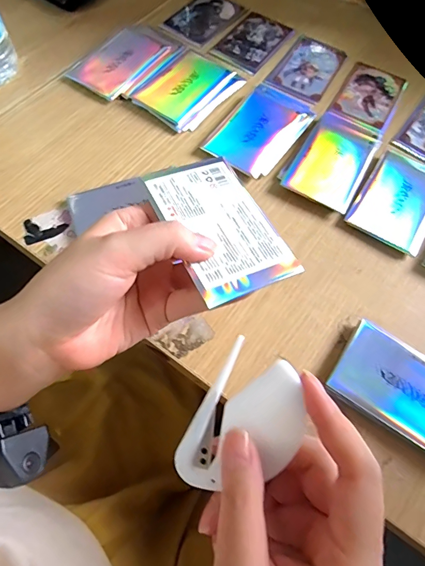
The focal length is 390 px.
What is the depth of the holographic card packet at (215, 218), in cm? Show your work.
Opposite edges: (190, 164), (257, 289)
True size ≈ 8.0 cm
Size in the image = √((257 − 190)² + (289 − 164)²) = 142 px
Distance from the camera = focal length × true size ÷ size in the image = 390 × 8.0 ÷ 142 = 22.0 cm
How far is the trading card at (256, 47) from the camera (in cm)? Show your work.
Opposite edges: (209, 52), (292, 29)
True size ≈ 9.5 cm
Size in the image = √((292 − 209)² + (52 − 29)²) = 86 px
Distance from the camera = focal length × true size ÷ size in the image = 390 × 9.5 ÷ 86 = 43.1 cm
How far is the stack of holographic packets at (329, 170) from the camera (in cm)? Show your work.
Opposite edges: (349, 122), (310, 200)
True size ≈ 8.0 cm
Size in the image = √((349 − 310)² + (200 − 122)²) = 87 px
Distance from the camera = focal length × true size ÷ size in the image = 390 × 8.0 ÷ 87 = 35.9 cm
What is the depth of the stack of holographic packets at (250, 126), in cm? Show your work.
Opposite edges: (290, 96), (230, 166)
True size ≈ 8.7 cm
Size in the image = √((290 − 230)² + (166 − 96)²) = 92 px
Distance from the camera = focal length × true size ÷ size in the image = 390 × 8.7 ÷ 92 = 36.9 cm
